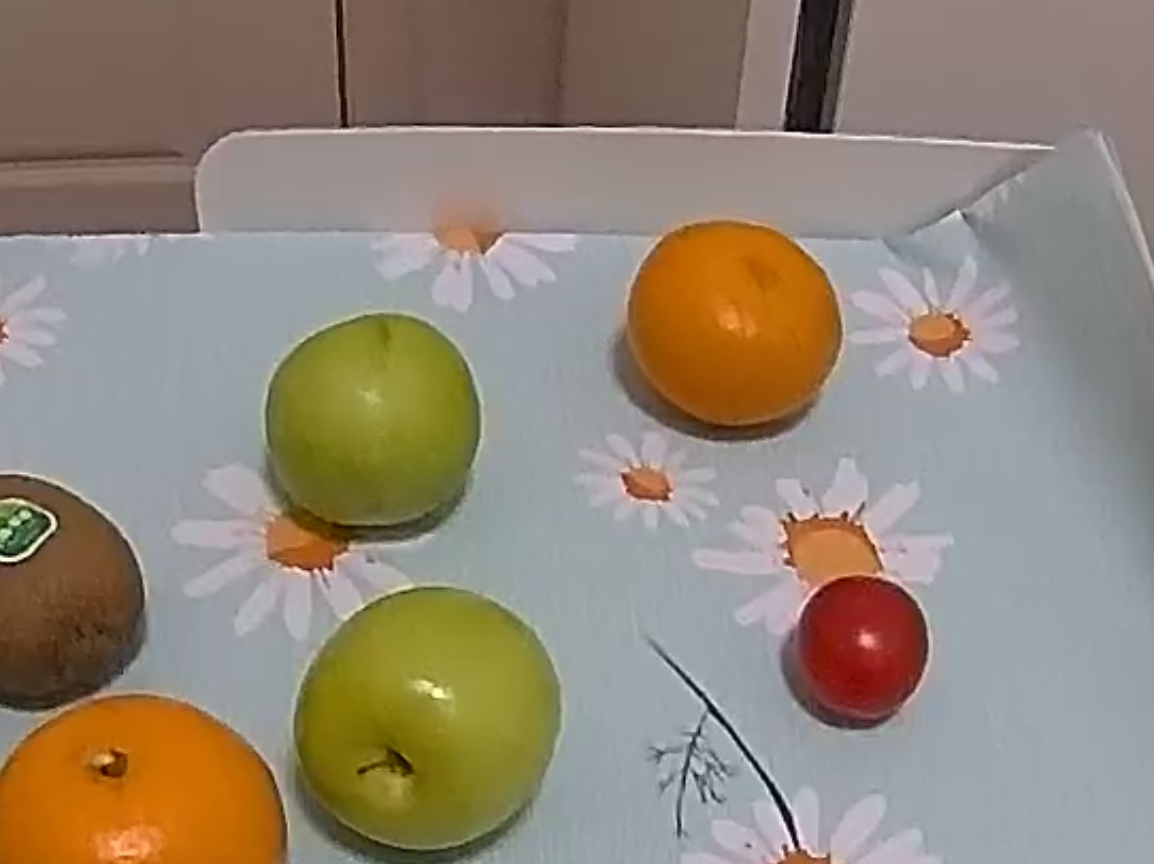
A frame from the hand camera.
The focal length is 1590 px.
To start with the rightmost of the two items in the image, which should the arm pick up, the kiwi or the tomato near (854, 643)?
the tomato

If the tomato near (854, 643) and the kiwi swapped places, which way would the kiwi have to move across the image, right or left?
right

